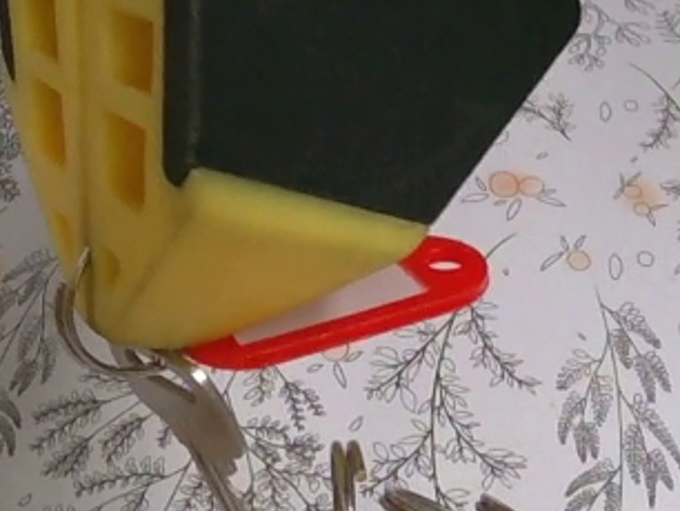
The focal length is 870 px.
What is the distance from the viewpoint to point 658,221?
0.306 metres

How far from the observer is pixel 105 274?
0.103 m

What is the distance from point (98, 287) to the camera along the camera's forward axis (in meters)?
0.105

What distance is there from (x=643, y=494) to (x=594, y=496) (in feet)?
0.045

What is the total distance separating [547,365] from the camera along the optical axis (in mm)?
270

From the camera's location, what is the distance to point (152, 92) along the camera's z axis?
0.274 ft

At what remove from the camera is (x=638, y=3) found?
388mm

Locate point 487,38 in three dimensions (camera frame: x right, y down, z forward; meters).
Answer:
(0.016, -0.024, 0.097)

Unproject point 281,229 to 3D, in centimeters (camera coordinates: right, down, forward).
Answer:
(-0.6, -0.3, 9.0)

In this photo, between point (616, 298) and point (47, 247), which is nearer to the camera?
point (616, 298)

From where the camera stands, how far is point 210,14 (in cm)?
7.5

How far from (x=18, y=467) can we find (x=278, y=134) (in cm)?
20.6

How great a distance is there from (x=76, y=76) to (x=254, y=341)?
41 mm

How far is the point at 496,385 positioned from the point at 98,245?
185mm

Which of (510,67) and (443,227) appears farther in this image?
(443,227)

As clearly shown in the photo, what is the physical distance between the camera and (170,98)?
8.1cm

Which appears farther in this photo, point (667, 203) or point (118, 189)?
point (667, 203)
